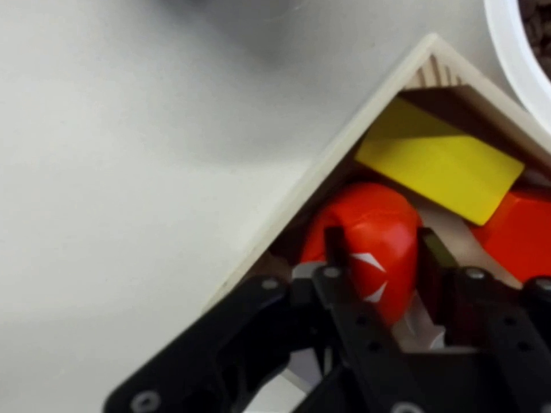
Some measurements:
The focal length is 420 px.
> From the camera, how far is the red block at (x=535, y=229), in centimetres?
approximately 15.6 cm
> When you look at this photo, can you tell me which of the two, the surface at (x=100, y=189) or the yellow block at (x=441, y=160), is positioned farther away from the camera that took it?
the surface at (x=100, y=189)
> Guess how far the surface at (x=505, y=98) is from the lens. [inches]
approximately 5.1 in
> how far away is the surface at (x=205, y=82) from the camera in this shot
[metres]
approximately 0.207 m
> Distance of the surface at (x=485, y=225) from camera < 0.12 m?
no
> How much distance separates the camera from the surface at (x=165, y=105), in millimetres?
approximately 214 mm
